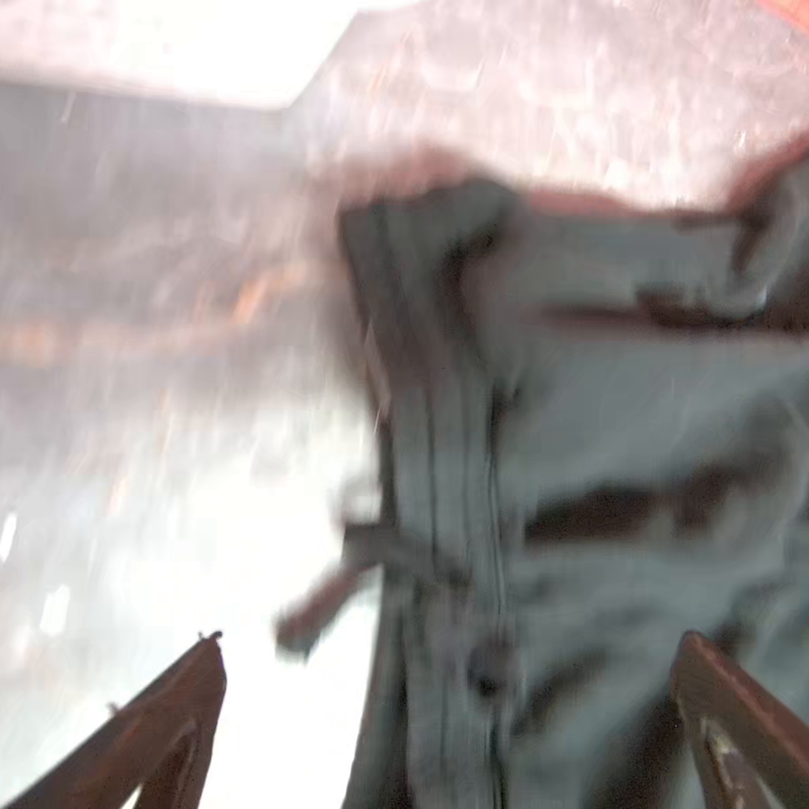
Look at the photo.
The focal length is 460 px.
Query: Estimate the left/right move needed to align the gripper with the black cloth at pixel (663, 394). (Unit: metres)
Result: 0.109 m right
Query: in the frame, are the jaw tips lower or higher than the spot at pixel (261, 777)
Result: higher
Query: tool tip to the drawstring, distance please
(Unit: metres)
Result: 0.109 m
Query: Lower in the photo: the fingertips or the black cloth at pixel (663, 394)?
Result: the fingertips
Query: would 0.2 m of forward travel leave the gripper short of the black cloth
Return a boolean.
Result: false
